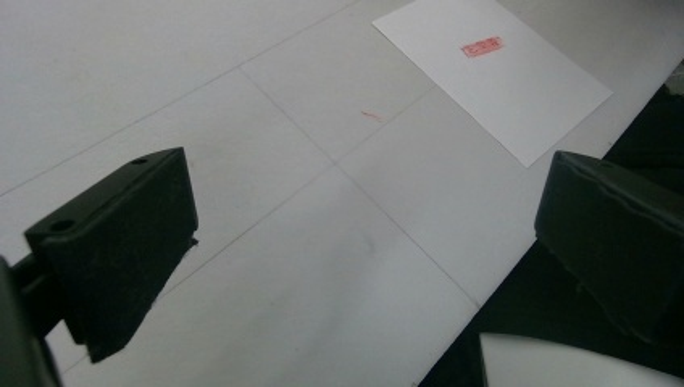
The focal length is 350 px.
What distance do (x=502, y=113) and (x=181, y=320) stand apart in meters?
0.221

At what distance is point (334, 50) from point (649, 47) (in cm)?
25.3

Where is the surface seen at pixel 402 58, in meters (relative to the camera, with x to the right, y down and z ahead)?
(0.043, -0.092, 0.240)

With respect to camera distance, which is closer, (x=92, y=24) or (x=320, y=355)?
(x=320, y=355)

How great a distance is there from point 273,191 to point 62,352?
0.371 feet

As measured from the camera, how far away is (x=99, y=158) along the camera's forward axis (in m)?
0.183

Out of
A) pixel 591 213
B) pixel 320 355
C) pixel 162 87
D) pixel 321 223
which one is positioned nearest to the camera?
pixel 591 213

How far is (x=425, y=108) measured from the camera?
0.734 feet

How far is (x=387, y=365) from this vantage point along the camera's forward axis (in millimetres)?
157

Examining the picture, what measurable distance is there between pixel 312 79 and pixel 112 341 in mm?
190

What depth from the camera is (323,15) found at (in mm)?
249

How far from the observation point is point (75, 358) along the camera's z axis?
14.4 centimetres

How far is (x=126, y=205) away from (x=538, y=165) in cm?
22.2

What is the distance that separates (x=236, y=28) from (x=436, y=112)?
0.145 m

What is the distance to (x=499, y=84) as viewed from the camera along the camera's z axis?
0.240 metres

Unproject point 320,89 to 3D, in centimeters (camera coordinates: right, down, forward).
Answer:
(-1.3, -6.5, 22.0)

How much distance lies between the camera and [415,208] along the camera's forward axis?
0.193 metres

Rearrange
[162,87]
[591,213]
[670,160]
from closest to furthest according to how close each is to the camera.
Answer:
1. [591,213]
2. [162,87]
3. [670,160]

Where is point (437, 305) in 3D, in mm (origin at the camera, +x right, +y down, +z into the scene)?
(48, 56, 171)

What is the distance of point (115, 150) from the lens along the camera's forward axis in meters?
0.186

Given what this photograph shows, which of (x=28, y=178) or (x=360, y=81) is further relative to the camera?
(x=360, y=81)

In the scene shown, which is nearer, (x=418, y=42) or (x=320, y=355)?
(x=320, y=355)

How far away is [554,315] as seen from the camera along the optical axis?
8.12 inches
